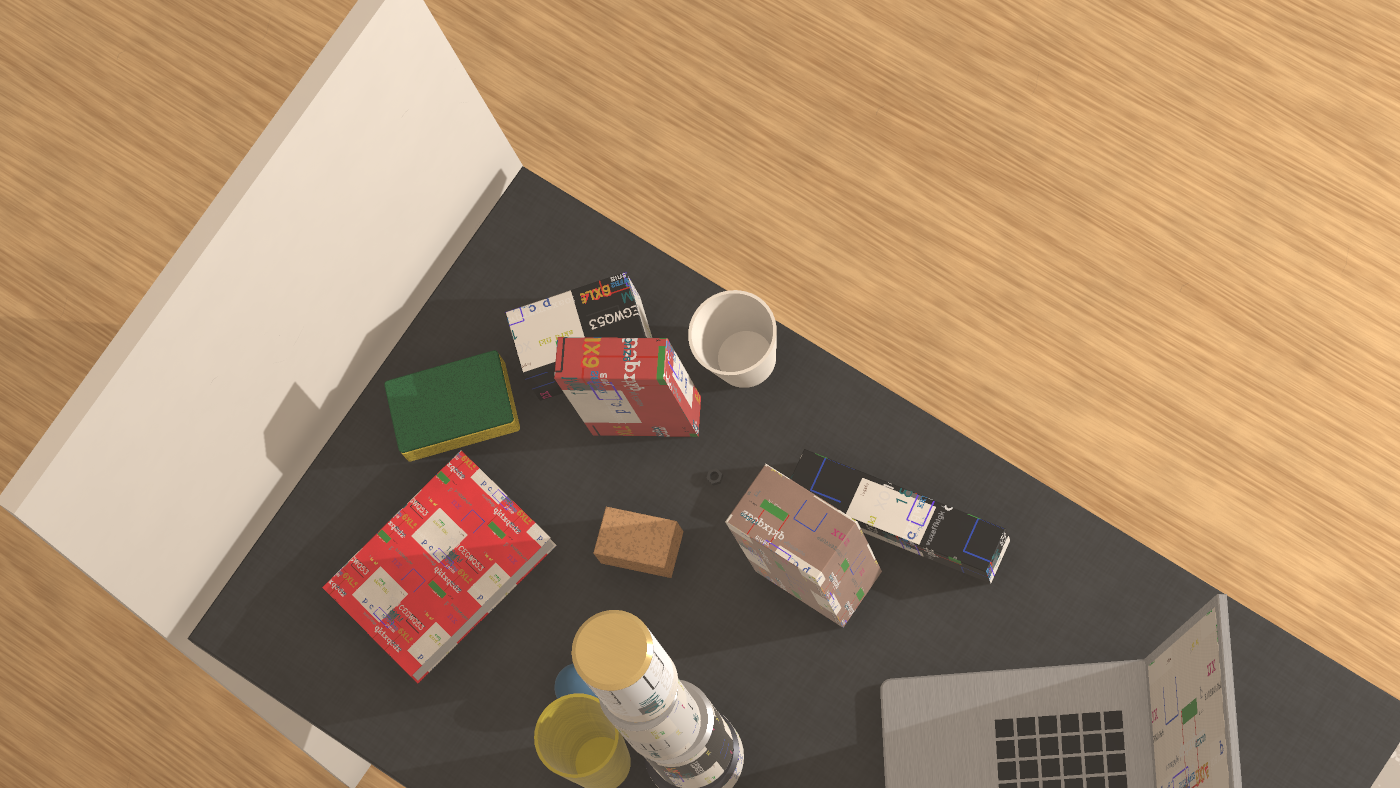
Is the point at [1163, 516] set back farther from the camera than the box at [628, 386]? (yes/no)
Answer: yes
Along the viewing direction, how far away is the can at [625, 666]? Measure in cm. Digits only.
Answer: 316
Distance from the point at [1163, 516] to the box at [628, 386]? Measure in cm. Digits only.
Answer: 95
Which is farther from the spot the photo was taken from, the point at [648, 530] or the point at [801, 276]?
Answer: point at [801, 276]
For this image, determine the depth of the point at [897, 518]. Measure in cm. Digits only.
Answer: 353
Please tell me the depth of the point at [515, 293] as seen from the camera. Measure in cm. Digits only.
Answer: 370
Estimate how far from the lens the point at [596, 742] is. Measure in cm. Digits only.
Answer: 355
